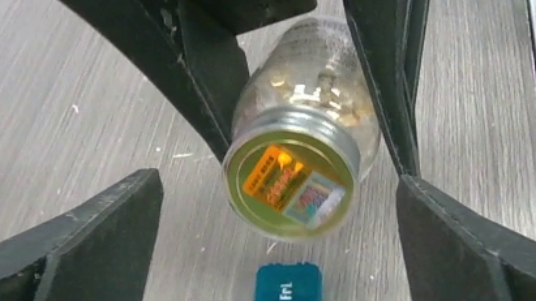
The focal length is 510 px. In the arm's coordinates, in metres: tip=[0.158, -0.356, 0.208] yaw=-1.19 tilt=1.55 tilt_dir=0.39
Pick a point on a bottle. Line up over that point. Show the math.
Bottle: at (305, 128)
Spot straight below the gripper: (277, 182)
Error right in the picture ≈ 0.013 m
Error up in the picture ≈ 0.006 m
Picture right, in the arm's axes = (cos(yaw), sin(yaw)) = (cos(-1.19), sin(-1.19)) = (0.372, -0.928)
Picture up, in the arm's axes = (-sin(yaw), cos(yaw)) = (0.928, 0.372)
Move = error right * picture right + error up * picture up = 0.013 * (0.372, -0.928) + 0.006 * (0.928, 0.372) = (0.010, -0.010) m
New position = tip + move = (0.158, -0.356) + (0.010, -0.010) = (0.168, -0.366) m
Distance to move = sqrt(0.010^2 + (-0.010)^2) = 0.014 m
Lined up to begin with (within 0.02 m)? 0.014 < 0.02, so yes
